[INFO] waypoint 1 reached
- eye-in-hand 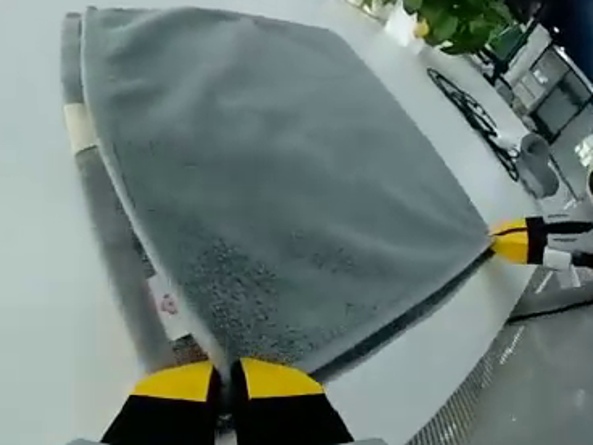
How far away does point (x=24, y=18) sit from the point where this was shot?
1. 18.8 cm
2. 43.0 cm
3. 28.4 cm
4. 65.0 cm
1
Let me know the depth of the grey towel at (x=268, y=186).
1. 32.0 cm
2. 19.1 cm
2
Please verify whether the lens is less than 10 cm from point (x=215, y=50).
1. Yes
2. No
2
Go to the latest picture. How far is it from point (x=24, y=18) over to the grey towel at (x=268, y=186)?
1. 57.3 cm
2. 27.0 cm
2
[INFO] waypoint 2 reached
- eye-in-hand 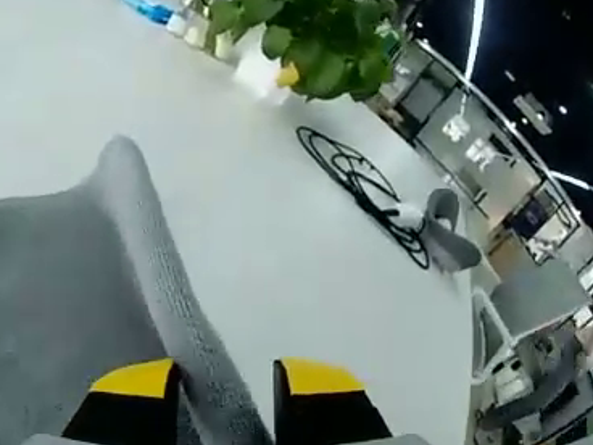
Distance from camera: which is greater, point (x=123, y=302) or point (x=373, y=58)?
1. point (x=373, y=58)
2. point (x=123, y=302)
1
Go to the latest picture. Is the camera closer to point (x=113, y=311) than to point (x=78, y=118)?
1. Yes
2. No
1
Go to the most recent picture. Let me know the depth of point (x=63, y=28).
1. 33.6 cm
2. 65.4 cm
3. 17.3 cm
1
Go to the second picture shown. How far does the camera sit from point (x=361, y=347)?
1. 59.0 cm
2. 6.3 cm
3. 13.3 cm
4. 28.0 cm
4
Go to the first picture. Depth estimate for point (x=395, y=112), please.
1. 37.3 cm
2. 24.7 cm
1
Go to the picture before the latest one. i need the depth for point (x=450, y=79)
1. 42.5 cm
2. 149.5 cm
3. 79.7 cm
3
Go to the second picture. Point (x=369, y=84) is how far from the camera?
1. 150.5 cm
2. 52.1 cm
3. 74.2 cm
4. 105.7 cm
2
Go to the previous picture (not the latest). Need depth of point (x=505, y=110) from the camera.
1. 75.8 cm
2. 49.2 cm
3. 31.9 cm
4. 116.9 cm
4
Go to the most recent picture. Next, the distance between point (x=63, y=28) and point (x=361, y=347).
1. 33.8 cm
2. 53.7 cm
2
